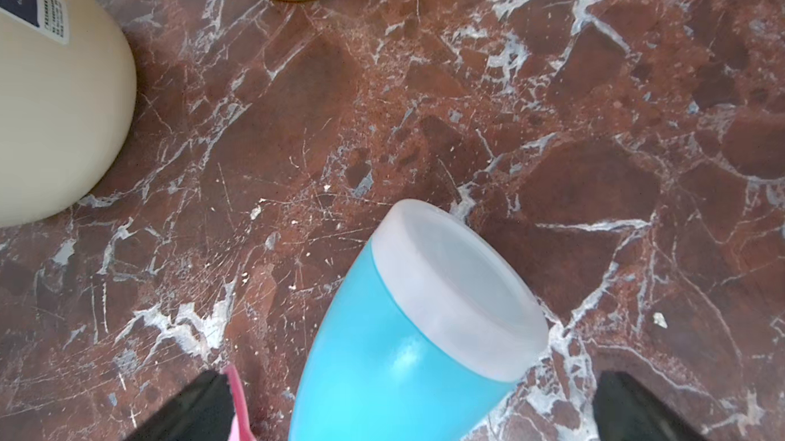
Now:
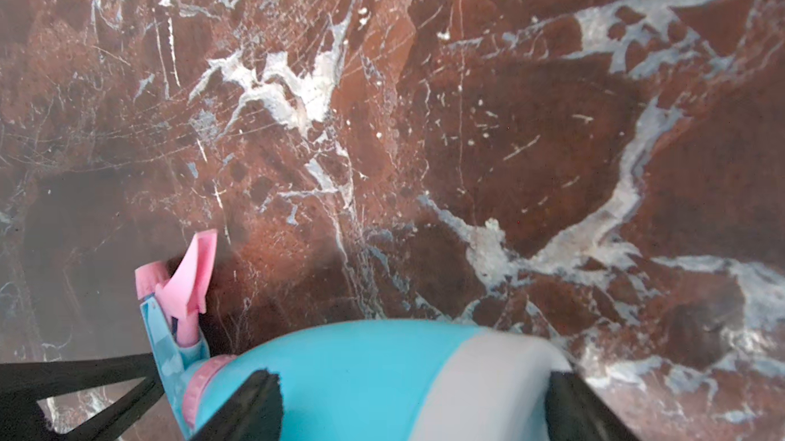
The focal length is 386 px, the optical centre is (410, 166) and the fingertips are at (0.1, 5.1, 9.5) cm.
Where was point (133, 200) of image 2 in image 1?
[51, 436]
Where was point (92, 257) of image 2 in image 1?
out of view
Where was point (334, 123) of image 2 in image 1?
[226, 348]
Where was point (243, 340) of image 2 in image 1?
out of view
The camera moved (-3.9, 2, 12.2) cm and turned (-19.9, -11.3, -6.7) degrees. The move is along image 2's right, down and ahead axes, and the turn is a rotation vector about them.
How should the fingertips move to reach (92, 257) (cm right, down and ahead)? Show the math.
Match in image 1: out of view, so can't triangulate
Depth by eye ~ 23.6 cm
Right of the camera ~ -19.5 cm
Down from the camera ~ 5.2 cm
Offset = (right, down, depth) - fingertips = (-19.5, 5.2, 23.6) - (0.1, 5.1, 9.5) = (-19.6, 0.1, 14.1) cm
Between the fingers? no
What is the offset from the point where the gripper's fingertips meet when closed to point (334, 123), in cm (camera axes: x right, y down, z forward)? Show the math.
Match in image 1: (226, 348)
Lens distortion: small, but non-square pixels can throw off triangulation
Depth by eye ~ 16.1 cm
Right of the camera = (x - centre x) * depth / focal length = (334 - 410) * 16.1 / 386 = -3.2 cm
Down from the camera = (y - centre y) * depth / focal length = (123 - 166) * 16.1 / 386 = -1.8 cm
Offset = (right, down, depth) - fingertips = (-3.2, -1.8, 16.1) - (0.1, 5.1, 9.5) = (-3.3, -6.9, 6.6) cm
Between the fingers? no
